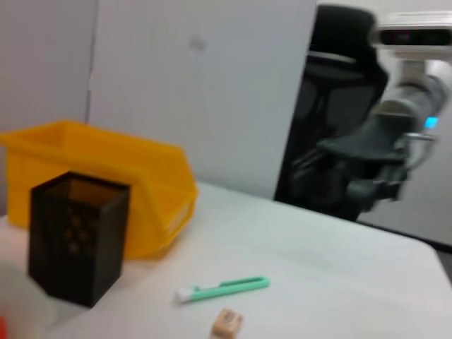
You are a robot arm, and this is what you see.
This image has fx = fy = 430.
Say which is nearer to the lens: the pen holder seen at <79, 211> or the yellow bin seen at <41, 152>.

the pen holder

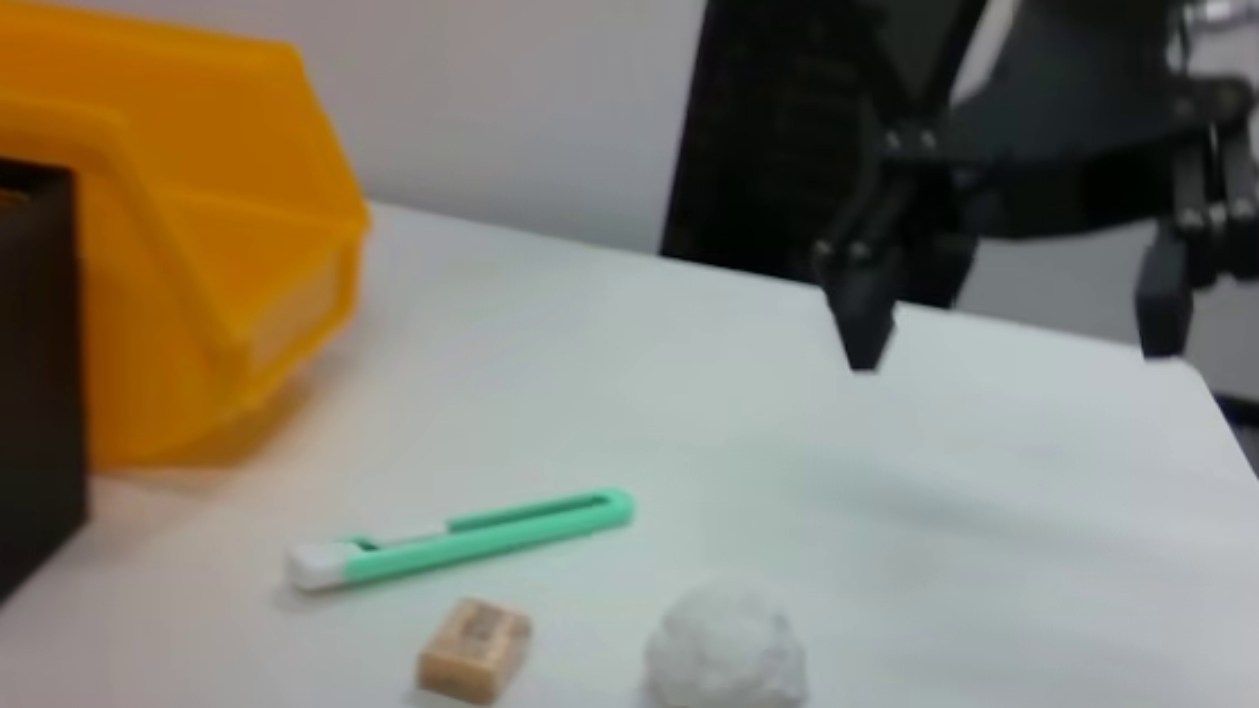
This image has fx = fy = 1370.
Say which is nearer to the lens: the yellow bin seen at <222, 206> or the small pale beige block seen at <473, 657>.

the small pale beige block

